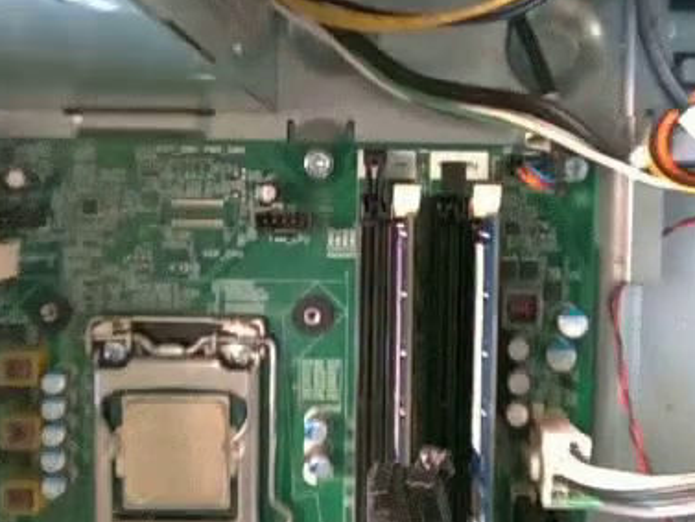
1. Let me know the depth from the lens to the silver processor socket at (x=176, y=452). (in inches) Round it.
8
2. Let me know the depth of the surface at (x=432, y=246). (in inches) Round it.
8
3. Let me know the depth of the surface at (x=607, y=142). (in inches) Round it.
8
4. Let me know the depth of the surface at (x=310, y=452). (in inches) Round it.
8
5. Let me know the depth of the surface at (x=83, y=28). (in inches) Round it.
4
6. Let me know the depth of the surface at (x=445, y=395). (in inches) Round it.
8
